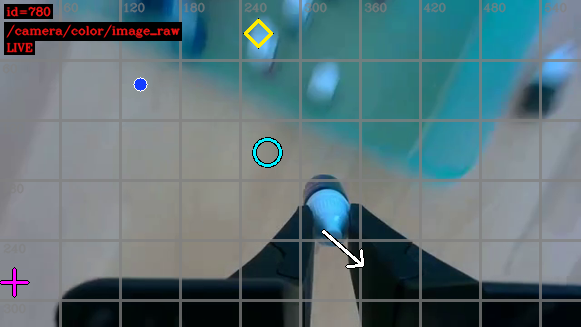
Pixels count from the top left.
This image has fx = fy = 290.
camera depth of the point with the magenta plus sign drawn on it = 227 mm.
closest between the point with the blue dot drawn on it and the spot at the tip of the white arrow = The spot at the tip of the white arrow.
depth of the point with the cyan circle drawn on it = 223 mm.
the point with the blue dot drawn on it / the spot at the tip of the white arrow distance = 214 mm.
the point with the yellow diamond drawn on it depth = 218 mm.
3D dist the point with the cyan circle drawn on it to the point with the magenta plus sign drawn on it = 222 mm.
